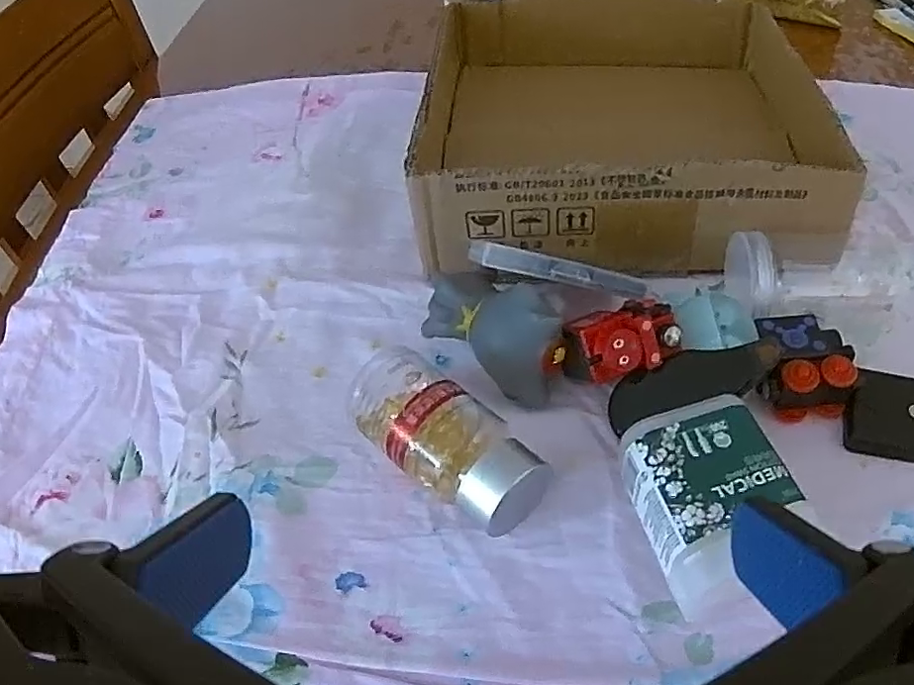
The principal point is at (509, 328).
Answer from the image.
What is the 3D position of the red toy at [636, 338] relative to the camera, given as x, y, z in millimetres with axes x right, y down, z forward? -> (67, 5, 339)
